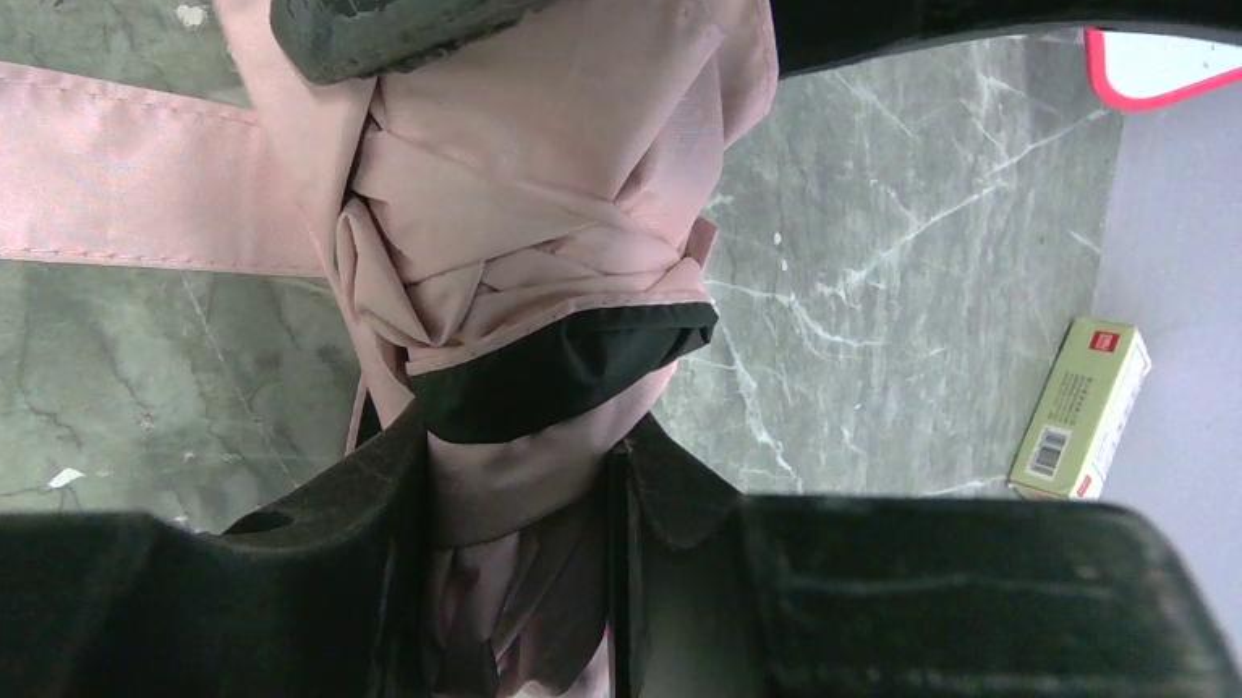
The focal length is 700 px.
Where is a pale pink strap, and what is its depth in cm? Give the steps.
Location: (38, 164)
Endpoints: (88, 263), (102, 81)
Apparent size = sqrt((102 - 88)**2 + (263 - 81)**2) = 183 px
Actual size ~ 3.0 cm
Depth = focal length * actual size / apparent size = 700 * 3.0 / 183 = 11.5 cm
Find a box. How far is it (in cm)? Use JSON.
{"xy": [1101, 366], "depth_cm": 41.2}
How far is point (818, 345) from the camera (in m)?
0.260
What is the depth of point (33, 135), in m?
0.108
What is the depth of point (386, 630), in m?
0.066
